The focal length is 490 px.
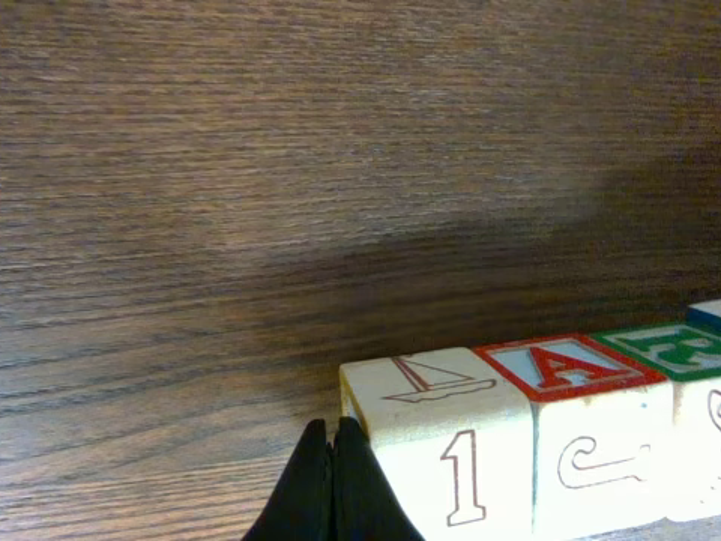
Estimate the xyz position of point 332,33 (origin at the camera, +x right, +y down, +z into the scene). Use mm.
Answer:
(-6, -48, 98)

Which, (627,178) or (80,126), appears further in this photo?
(627,178)

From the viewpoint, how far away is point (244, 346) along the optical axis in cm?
10.5

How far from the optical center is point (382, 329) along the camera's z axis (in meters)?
0.114

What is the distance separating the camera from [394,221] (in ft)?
0.362

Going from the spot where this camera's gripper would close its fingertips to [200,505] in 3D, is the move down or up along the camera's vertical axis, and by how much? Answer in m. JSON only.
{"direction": "down", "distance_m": 0.020}

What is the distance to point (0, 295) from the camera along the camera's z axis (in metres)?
0.089

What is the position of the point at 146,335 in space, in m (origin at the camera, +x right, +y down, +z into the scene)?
(-0.044, 0.013, 0.099)

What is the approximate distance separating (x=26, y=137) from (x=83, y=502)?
0.076 meters

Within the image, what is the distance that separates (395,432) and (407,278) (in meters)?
0.040

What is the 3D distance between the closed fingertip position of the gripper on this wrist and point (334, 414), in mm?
20

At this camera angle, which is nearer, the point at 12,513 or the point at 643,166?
the point at 12,513

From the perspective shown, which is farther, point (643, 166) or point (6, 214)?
point (643, 166)

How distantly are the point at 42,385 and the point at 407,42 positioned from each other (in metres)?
0.103

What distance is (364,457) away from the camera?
76mm

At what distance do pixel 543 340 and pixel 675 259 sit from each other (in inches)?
2.04

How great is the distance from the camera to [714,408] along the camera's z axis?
0.319ft

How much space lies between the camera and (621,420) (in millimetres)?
92

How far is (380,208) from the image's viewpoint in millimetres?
109

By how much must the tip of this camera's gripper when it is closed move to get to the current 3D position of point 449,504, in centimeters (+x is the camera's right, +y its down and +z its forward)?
(2.1, 0.8, -0.7)

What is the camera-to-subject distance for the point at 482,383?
9.6cm

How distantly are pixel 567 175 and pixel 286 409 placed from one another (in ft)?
0.288

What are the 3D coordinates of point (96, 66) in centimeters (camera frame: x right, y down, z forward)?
(-4.9, -3.7, 8.7)

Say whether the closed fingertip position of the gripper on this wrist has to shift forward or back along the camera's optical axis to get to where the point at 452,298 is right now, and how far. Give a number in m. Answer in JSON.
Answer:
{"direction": "forward", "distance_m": 0.023}
